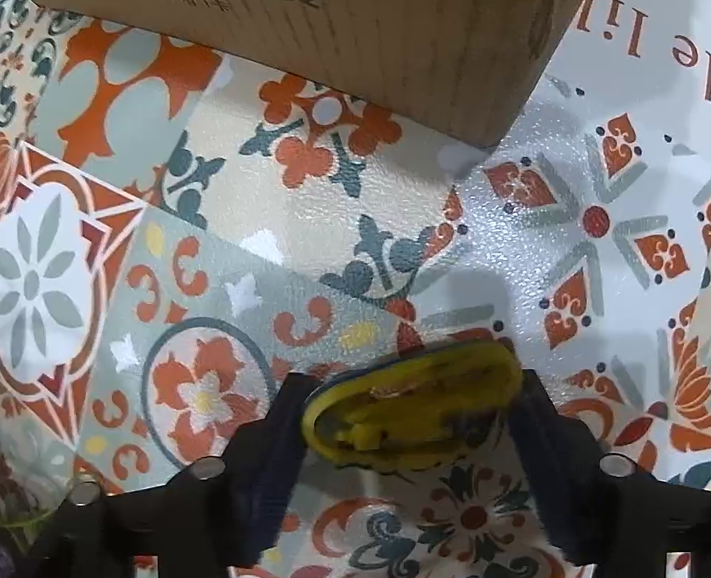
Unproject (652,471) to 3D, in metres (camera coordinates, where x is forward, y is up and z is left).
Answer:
(0.115, -0.063, -0.096)

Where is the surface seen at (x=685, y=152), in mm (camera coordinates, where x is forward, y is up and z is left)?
(117, 46, -113)

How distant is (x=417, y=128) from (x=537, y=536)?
0.136 metres

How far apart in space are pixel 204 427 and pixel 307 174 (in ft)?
0.286

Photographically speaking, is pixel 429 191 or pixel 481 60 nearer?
pixel 481 60

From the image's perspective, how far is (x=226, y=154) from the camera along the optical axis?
13.6 cm

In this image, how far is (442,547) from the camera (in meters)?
0.123

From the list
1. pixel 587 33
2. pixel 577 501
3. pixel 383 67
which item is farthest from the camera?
pixel 587 33

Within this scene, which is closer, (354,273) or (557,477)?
(557,477)

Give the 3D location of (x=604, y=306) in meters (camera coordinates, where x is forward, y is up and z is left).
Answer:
(0.120, -0.006, -0.075)

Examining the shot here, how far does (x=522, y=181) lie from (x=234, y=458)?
108 mm

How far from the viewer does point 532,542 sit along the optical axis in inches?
4.68

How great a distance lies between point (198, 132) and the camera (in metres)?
0.138

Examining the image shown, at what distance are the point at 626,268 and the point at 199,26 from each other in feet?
0.507

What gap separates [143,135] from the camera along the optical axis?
141 millimetres

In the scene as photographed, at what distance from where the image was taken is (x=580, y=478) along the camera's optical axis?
70 mm

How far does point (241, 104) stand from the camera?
137 millimetres

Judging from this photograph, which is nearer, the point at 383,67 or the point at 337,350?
the point at 383,67

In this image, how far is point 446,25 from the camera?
68 millimetres

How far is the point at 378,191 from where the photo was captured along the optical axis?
0.129 meters

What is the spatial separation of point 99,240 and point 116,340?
0.036 m

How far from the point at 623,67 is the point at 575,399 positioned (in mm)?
116

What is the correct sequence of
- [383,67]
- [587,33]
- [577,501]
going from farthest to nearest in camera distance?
1. [587,33]
2. [383,67]
3. [577,501]
